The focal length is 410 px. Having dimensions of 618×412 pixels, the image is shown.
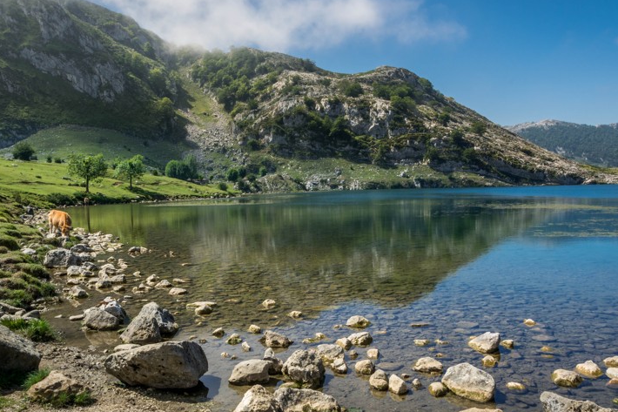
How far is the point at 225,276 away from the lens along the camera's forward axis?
3153cm

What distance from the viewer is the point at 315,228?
63.7m

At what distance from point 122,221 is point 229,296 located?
2121 inches

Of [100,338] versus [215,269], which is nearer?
[100,338]

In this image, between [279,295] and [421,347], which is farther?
[279,295]

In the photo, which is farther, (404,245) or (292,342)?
(404,245)

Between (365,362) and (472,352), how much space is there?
4.84 m

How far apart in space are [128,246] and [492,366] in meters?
40.5

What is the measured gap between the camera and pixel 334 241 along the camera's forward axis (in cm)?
4986

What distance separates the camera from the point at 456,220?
73192 millimetres

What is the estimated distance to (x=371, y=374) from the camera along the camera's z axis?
1458 cm

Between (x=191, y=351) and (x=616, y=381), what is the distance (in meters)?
14.5

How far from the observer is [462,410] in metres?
11.6

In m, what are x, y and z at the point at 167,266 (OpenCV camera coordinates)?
(-12.26, 5.23, 35.19)

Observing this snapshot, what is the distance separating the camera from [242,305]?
78.5ft

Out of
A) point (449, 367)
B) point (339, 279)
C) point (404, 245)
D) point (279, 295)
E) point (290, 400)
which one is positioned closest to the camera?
point (290, 400)

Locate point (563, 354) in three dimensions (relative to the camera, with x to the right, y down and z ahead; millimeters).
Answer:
(10110, 5931, 16479)

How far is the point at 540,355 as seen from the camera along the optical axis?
16.4 meters

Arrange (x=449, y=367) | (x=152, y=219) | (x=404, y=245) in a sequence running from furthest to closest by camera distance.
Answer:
(x=152, y=219)
(x=404, y=245)
(x=449, y=367)

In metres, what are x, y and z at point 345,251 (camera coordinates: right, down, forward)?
(3.77, 4.79, 42.97)

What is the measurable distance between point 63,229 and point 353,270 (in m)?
35.0

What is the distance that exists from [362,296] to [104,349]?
14807 mm

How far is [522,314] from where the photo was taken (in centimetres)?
2198
